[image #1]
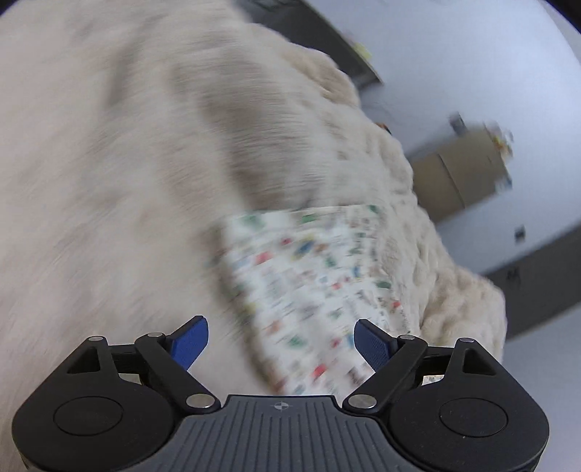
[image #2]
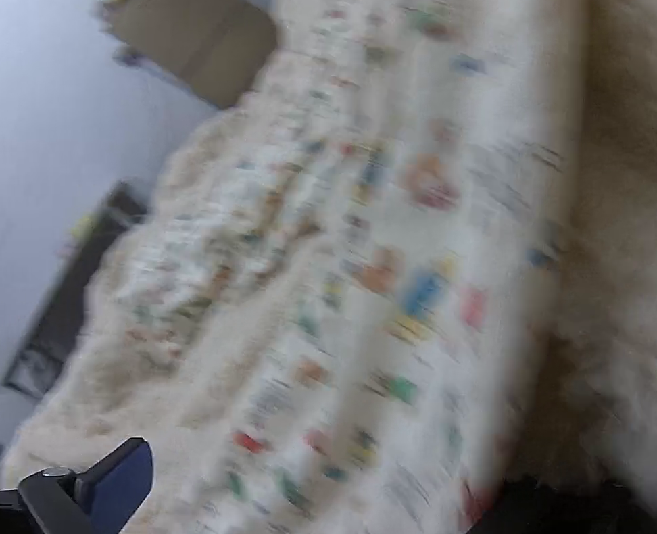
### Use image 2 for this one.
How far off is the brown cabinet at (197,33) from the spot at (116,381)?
145.5 centimeters

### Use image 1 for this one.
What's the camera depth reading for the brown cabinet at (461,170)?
117.9 centimeters

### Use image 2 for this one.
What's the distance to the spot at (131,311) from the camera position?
59.1 centimeters

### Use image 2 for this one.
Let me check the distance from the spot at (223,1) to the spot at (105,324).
145.3 centimeters

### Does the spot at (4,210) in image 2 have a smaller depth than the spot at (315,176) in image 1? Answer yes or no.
No

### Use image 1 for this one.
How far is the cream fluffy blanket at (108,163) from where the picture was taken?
17.0 centimeters

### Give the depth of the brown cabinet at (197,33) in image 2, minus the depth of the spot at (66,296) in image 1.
150.5 centimeters

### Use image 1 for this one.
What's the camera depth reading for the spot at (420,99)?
140.3 centimeters

